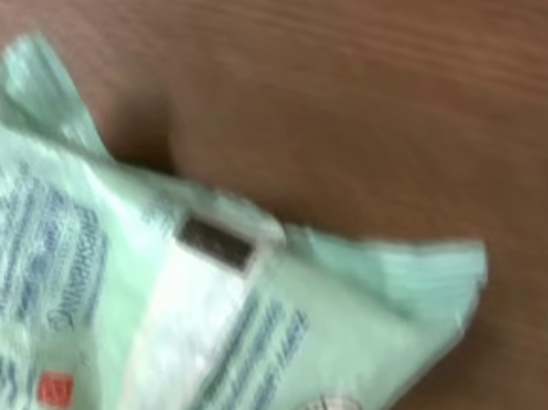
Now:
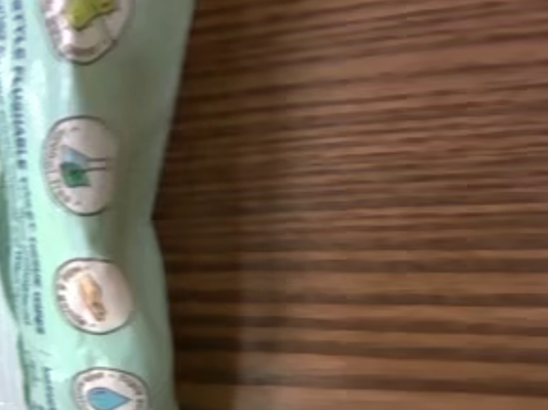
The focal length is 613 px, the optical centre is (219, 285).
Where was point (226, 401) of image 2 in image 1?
out of view
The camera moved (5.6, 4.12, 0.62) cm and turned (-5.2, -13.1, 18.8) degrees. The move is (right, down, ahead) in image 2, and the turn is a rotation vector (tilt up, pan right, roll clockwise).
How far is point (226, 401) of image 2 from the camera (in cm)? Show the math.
Same point in image 1: out of view, so can't triangulate
Estimated depth ≈ 12.2 cm
